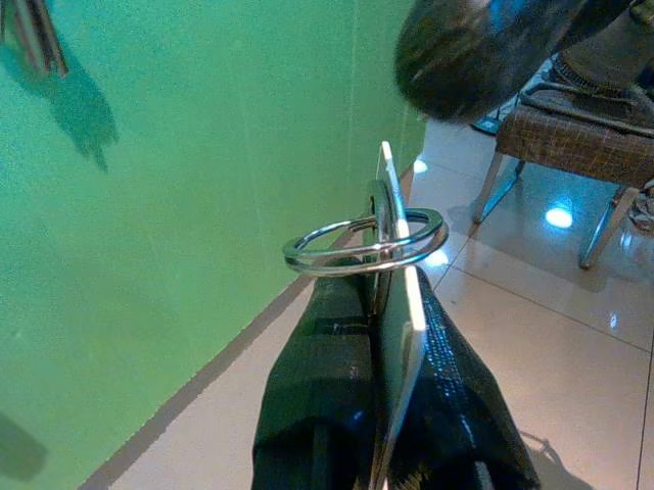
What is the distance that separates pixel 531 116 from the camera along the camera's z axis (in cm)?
88.9

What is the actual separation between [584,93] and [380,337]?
1.086 m

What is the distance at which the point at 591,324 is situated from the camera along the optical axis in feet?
2.968

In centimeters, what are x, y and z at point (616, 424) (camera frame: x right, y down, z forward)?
(50.6, 31.7, 72.9)

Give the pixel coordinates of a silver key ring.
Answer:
(365, 243)

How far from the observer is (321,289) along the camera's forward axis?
3.07 inches

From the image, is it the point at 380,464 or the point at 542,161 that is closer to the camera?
the point at 380,464

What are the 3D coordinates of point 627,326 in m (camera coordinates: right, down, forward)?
(0.649, 0.178, 0.898)

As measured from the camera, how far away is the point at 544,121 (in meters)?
0.877

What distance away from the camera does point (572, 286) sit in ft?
3.243

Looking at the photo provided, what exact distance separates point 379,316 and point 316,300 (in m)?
0.013

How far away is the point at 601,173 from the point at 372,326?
986mm

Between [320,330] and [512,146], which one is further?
[512,146]

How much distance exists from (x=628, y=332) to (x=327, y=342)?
41.59 inches

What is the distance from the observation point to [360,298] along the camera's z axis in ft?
0.244

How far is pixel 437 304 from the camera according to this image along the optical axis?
72 millimetres

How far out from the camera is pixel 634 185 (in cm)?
83.8
